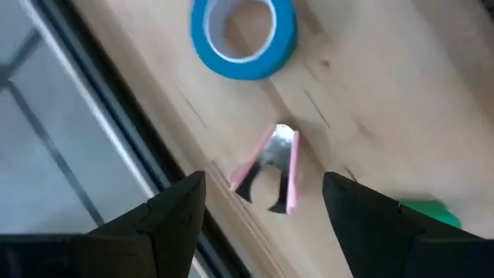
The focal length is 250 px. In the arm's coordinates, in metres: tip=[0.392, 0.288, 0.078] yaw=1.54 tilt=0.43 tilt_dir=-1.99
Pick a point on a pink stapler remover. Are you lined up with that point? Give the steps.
Pink stapler remover: pixel (275, 153)
Spot straight below the gripper: (295, 159)
Error right in the picture ~ -0.013 m
Error up in the picture ~ 0.003 m
Picture right, in the arm's axes = (cos(yaw), sin(yaw)) = (cos(1.54), sin(1.54)) = (0.031, 1.000)
Picture up, in the arm's axes = (-sin(yaw), cos(yaw)) = (-1.000, 0.031)
Move = error right * picture right + error up * picture up = -0.013 * (0.031, 1.000) + 0.003 * (-1.000, 0.031) = (-0.003, -0.013) m
Goal = tip + move = (0.392, 0.288) + (-0.003, -0.013) = (0.389, 0.275) m
Distance to move = sqrt((-0.003)**2 + (-0.013)**2) = 0.013 m
Lined up (within 0.02 m)? 0.013 < 0.02, so yes
